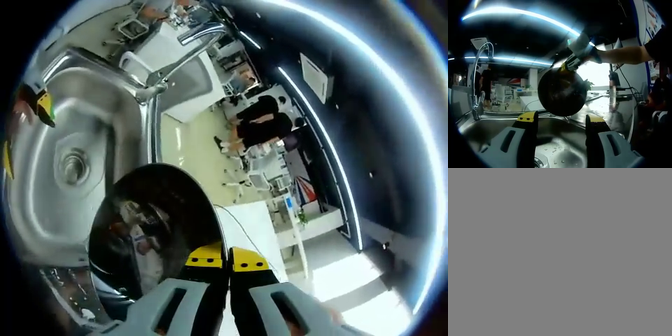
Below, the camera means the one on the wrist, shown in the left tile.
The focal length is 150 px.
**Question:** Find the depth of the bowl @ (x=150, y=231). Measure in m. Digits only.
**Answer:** 0.15

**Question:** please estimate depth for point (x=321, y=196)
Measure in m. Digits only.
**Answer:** 4.55

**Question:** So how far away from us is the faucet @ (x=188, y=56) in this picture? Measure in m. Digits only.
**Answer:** 0.28

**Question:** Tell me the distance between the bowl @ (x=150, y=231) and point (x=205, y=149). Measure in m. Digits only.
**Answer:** 2.29

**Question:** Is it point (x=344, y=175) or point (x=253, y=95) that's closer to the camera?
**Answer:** point (x=344, y=175)

